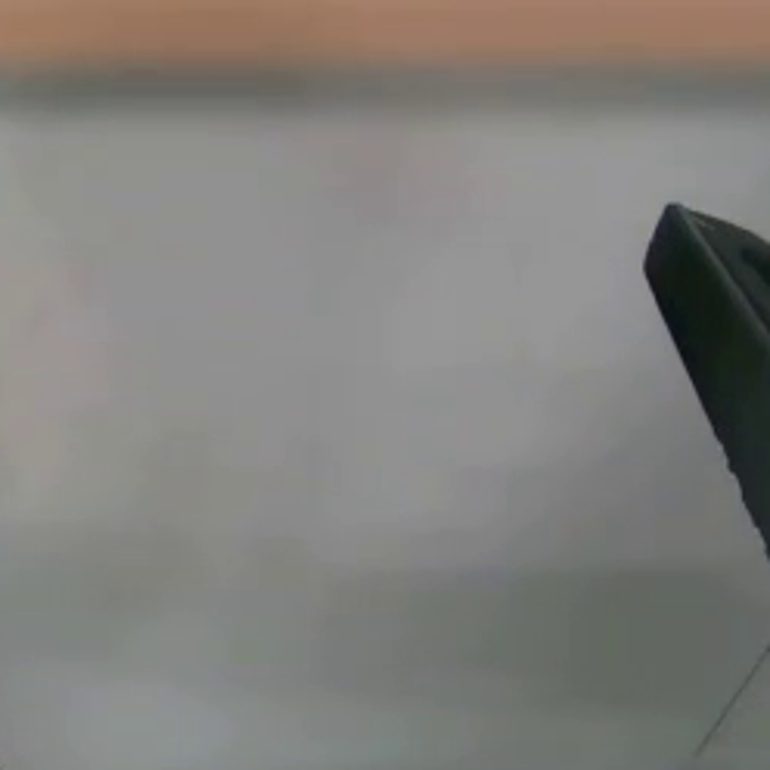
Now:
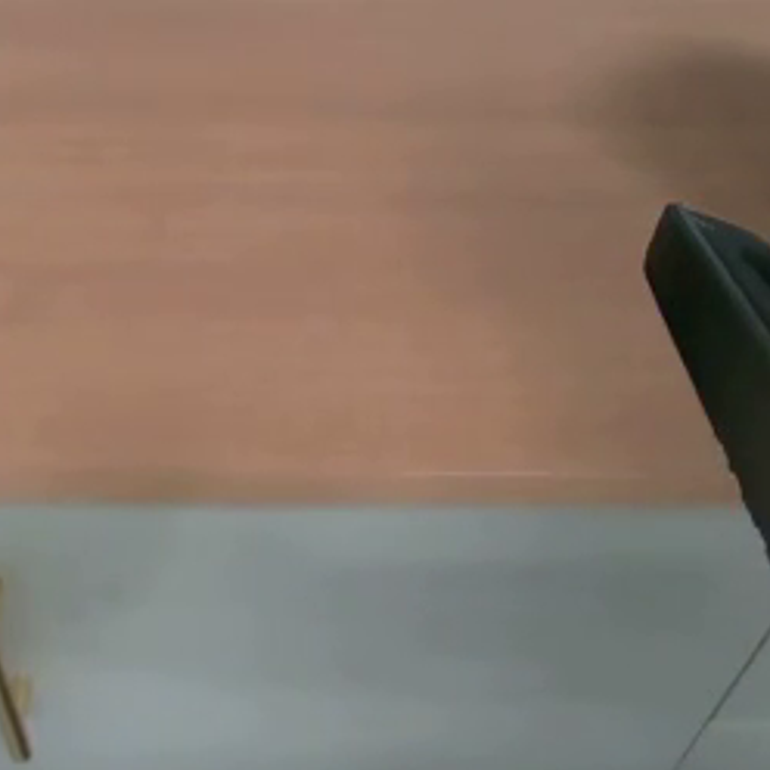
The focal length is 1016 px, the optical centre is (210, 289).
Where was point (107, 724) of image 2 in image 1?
[87, 501]
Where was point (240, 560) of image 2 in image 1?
[273, 155]
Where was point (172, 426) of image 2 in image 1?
out of view
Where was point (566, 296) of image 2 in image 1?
out of view
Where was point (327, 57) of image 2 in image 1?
out of view
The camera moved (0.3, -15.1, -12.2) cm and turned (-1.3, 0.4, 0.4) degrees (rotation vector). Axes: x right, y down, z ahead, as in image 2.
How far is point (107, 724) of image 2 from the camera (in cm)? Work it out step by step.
Same point in image 1: (87, 501)
Lens distortion: small
With the camera's turn undone = (87, 501) rotated by (1.3, -0.4, -0.4) degrees = (82, 478)
Parallax in y = 478 - 724 = -246 px
Pixels from centre = 478 - 289 = 189 px
Depth = (focal length · move down - pixels from centre · move ahead) / parallax = (1016 · (-15.1) - 189 · (-12.2)) / (-246) = (-15341.6 - (-2305.8)) / (-246) = -13035.8 / (-246) = 53.0 cm
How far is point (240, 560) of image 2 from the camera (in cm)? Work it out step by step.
Same point in image 1: (273, 155)
Lens distortion: small
With the camera's turn undone = (273, 155) rotated by (1.3, -0.4, -0.4) degrees = (265, 131)
Parallax in y = 131 - 560 = -429 px
Pixels from centre = 131 - 289 = -158 px
Depth = (focal length · move down - pixels from centre · move ahead) / parallax = (1016 · (-15.1) - (-158) · (-12.2)) / (-429) = (-15341.6 - 1927.6) / (-429) = -17269.2 / (-429) = 40.3 cm
